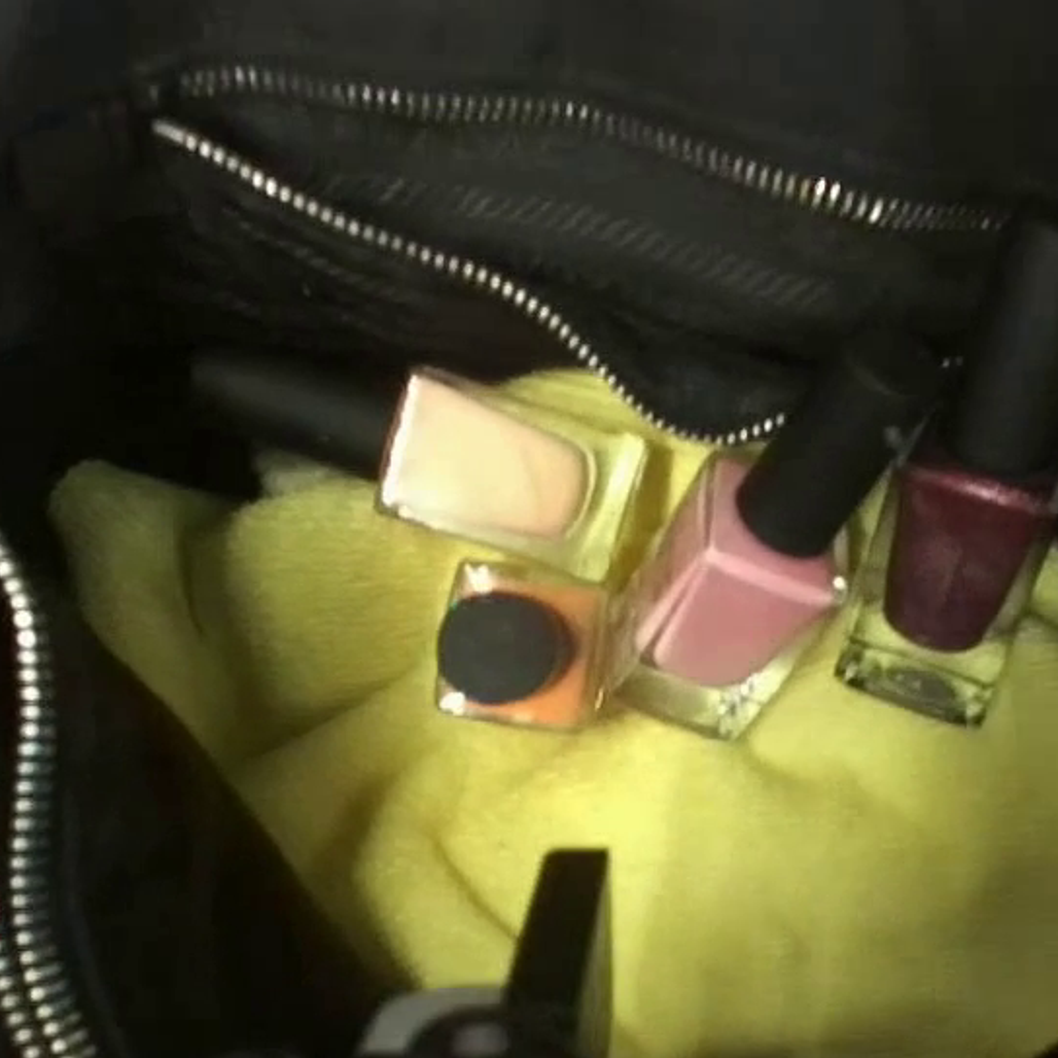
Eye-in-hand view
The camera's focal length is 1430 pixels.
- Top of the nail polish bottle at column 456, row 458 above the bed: 5.2 centimetres.
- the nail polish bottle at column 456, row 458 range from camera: 24.6 centimetres.
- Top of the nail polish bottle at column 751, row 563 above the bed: 6.5 centimetres.
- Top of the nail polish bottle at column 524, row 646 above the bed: 8.4 centimetres.
